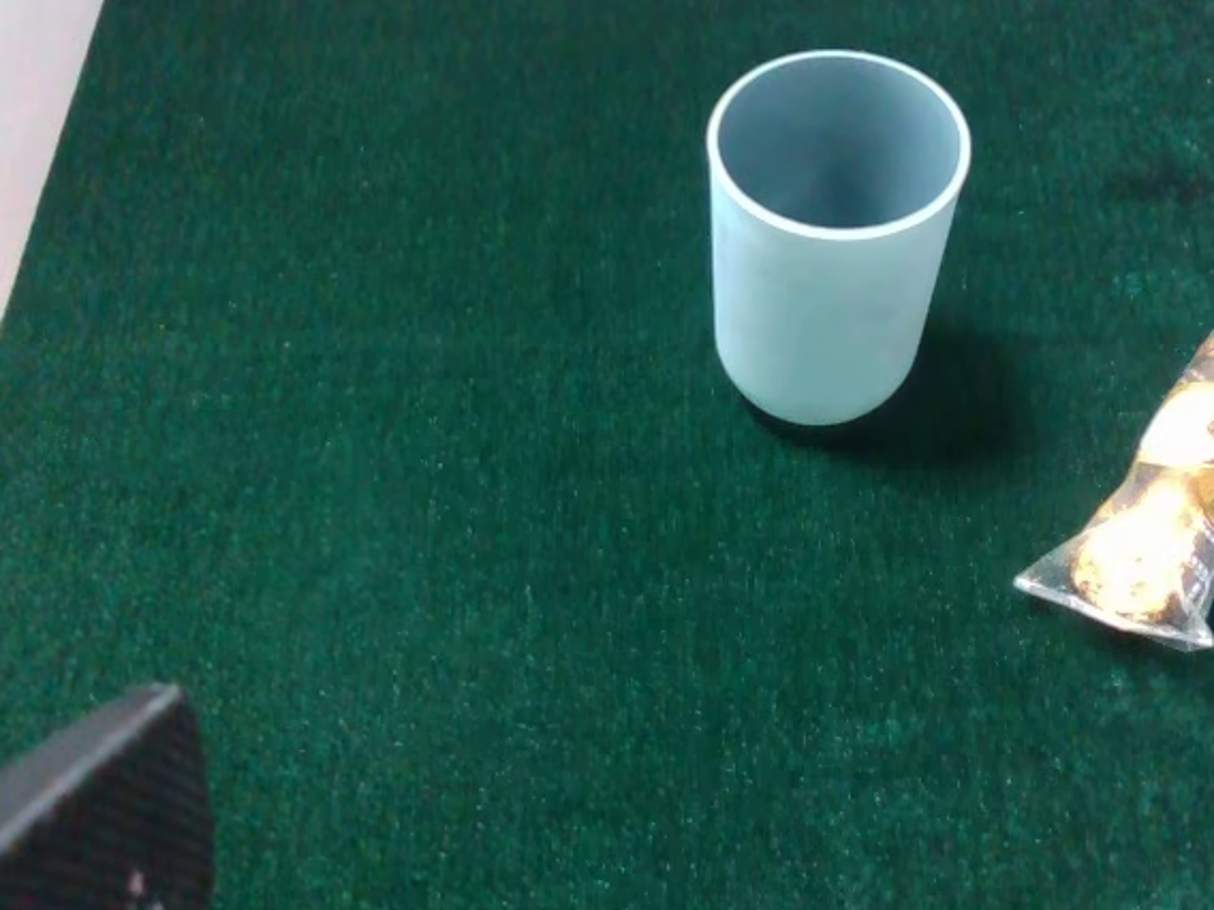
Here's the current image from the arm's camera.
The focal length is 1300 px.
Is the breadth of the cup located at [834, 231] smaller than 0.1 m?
yep
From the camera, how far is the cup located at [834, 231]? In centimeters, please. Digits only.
34.1
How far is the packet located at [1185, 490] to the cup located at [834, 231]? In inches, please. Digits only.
5.3
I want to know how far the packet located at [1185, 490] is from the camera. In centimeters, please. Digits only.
38.2
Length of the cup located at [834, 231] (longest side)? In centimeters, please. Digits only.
11.4
